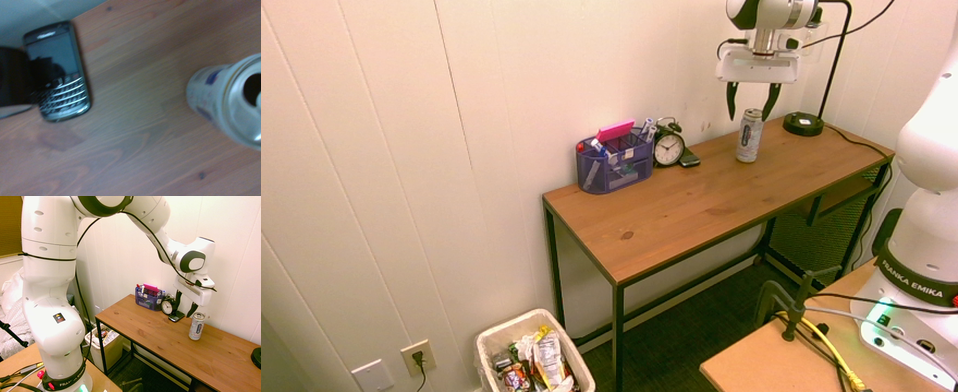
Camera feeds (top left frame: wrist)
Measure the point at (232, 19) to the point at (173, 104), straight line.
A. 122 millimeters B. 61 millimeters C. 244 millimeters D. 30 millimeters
A
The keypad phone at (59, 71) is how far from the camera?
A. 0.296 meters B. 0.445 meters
A
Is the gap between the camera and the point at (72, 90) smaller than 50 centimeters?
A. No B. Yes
B
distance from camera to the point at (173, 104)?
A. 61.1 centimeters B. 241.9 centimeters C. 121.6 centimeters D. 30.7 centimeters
D
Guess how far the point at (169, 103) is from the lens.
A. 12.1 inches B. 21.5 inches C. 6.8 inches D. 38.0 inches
A
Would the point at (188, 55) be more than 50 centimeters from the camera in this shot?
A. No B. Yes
A
